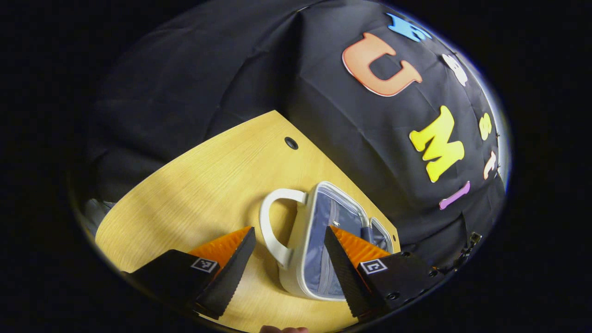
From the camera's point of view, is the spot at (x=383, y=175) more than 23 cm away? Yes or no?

yes

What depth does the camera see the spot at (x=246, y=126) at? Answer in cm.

That's 32.0 cm.

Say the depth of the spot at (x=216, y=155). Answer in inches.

Roughly 8.5 in from the viewpoint.

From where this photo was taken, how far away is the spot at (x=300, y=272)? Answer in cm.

It's about 11.5 cm away.

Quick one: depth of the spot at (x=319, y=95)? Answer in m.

Roughly 0.434 m from the viewpoint.

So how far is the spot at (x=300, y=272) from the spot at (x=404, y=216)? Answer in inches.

Around 35.1 in.

